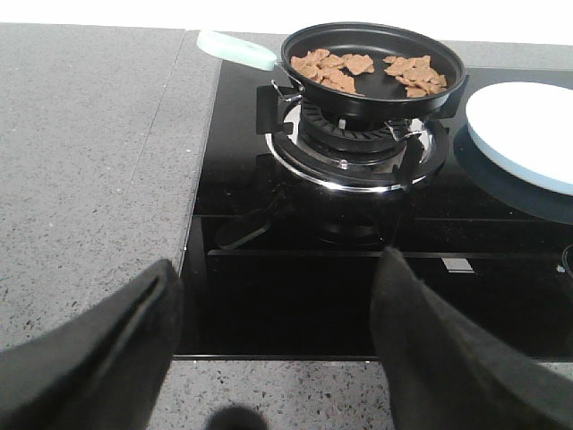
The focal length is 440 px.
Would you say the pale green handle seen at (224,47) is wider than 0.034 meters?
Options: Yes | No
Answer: No
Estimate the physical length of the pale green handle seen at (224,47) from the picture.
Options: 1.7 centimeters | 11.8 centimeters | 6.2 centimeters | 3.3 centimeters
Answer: 6.2 centimeters
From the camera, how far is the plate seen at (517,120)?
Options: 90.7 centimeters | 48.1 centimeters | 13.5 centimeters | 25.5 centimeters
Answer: 48.1 centimeters
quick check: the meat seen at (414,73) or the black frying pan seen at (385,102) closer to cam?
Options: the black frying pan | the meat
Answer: the black frying pan
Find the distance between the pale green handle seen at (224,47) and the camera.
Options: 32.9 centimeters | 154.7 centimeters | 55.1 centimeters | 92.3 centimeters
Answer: 32.9 centimeters
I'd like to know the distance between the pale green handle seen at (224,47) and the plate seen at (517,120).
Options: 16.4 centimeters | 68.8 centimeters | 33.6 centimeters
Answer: 33.6 centimeters
